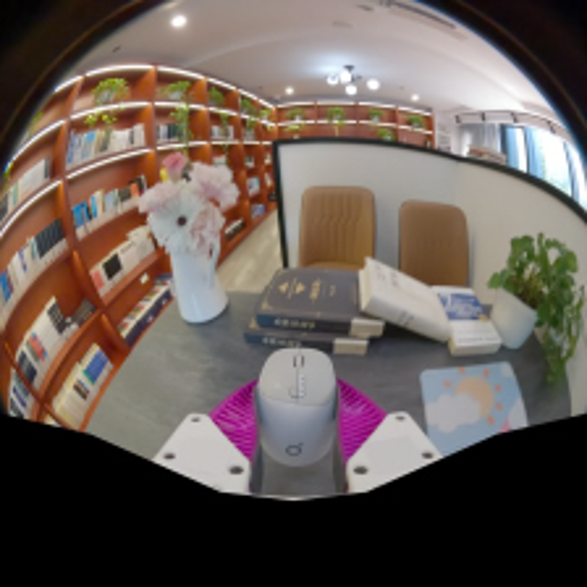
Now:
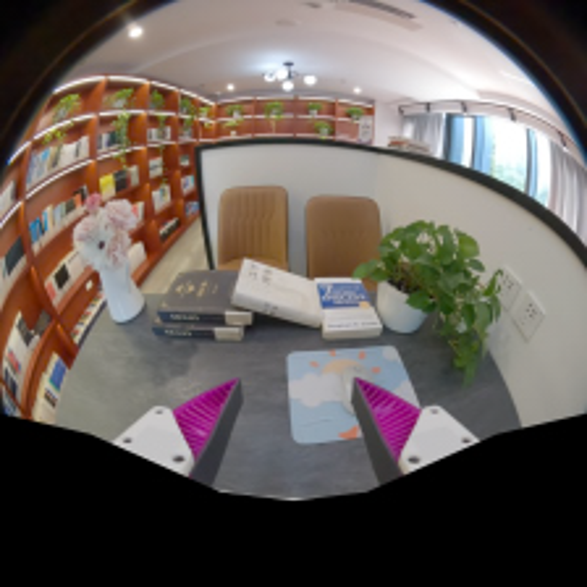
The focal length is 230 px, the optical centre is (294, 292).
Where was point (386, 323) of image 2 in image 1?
[503, 338]
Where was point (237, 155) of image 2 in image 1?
[318, 153]
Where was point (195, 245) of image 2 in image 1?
[260, 247]
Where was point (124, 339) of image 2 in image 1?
[200, 344]
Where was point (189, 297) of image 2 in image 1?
[300, 299]
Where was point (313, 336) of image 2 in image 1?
[439, 352]
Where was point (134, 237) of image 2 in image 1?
hidden
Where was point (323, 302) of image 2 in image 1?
[448, 314]
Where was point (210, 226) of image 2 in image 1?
[289, 226]
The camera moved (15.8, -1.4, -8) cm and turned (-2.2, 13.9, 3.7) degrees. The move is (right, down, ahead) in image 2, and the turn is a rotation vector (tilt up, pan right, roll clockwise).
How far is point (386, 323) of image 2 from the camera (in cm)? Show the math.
Same point in image 1: (503, 338)
Lens distortion: too large to triangulate
Depth by eye ≈ 53.7 cm
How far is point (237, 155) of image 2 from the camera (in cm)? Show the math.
Same point in image 1: (318, 153)
Lens distortion: too large to triangulate
Depth by eye ≈ 118.1 cm
